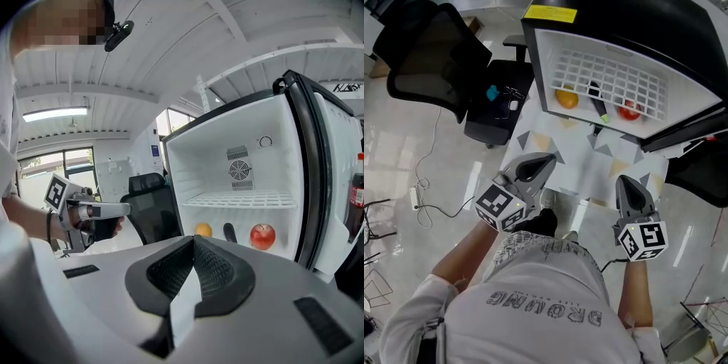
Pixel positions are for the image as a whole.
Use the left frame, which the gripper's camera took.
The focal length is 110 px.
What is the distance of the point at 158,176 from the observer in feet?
3.547

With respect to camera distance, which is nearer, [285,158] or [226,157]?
[285,158]

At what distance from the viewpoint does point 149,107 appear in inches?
89.60

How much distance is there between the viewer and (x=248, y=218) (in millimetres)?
412

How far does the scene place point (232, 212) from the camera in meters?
0.467

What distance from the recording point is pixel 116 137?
3150 mm

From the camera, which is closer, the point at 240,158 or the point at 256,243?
the point at 256,243

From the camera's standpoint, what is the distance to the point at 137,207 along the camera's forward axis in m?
0.877

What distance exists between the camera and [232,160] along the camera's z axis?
0.424 metres

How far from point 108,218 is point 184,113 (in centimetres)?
611.4

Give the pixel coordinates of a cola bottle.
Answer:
(359, 191)

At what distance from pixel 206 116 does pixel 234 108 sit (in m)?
0.077

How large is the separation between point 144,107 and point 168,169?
2719mm

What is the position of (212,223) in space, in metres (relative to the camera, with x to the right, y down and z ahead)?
(0.152, 0.215, 0.517)

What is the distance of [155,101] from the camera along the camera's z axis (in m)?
2.006

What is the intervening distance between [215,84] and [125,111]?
2.463m

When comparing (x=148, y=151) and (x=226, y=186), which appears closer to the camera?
(x=226, y=186)

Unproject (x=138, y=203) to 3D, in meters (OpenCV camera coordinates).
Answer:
(-0.377, 0.179, 0.897)
